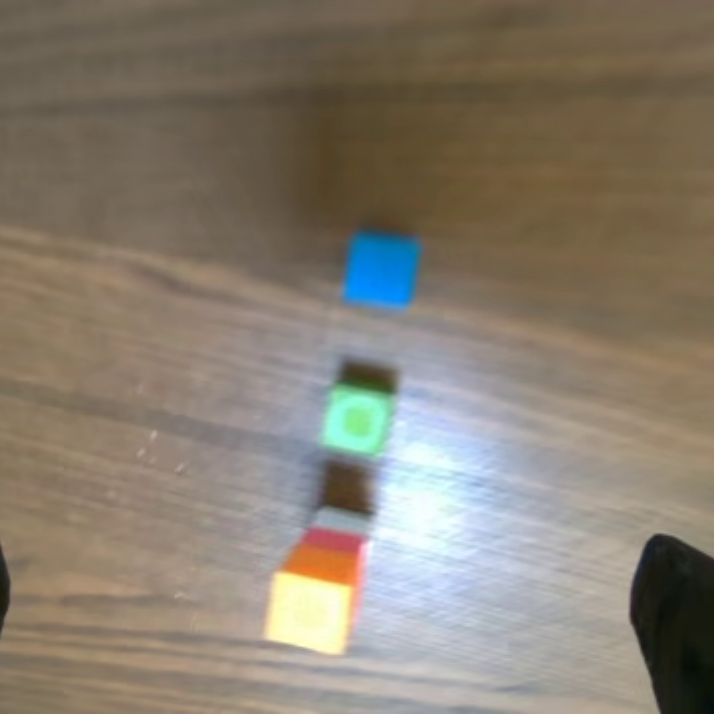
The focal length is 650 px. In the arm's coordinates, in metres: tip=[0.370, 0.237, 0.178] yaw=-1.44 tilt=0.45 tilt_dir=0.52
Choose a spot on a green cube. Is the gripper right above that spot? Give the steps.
Green cube: at (359, 409)
Going straight down, the gripper lands at: (393, 409)
Offset right in the image ≈ -0.013 m
Offset up in the image ≈ -0.001 m
Image right, in the arm's axes = (cos(yaw), sin(yaw)) = (cos(-1.44), sin(-1.44)) = (0.130, -0.991)
Image up, in the arm's axes = (-sin(yaw), cos(yaw)) = (0.991, 0.130)
Move = offset right × image right + offset up × image up = -0.013 × (0.130, -0.991) + (-0.001) × (0.991, 0.130) = (-0.003, 0.013) m
Goal = tip + move = (0.370, 0.237) + (-0.003, 0.013) = (0.367, 0.250) m
Distance to move = √((-0.003)² + 0.013²) = 0.013 m
Lined up (within 0.02 m)? 0.013 < 0.02, so yes
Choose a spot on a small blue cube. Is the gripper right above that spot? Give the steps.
Small blue cube: at (377, 280)
Going straight down, the gripper lands at: (393, 409)
Offset right in the image ≈ -0.007 m
Offset up in the image ≈ 0.051 m
Image right, in the arm's axes = (cos(yaw), sin(yaw)) = (cos(-1.44), sin(-1.44)) = (0.130, -0.991)
Image up, in the arm's axes = (-sin(yaw), cos(yaw)) = (0.991, 0.130)
Move = offset right × image right + offset up × image up = -0.007 × (0.130, -0.991) + 0.051 × (0.991, 0.130) = (0.050, 0.014) m
Goal = tip + move = (0.370, 0.237) + (0.050, 0.014) = (0.420, 0.251) m
Distance to move = √(0.050² + 0.014²) = 0.052 m
Lined up (within 0.02 m)? 0.052 ≥ 0.02, so no
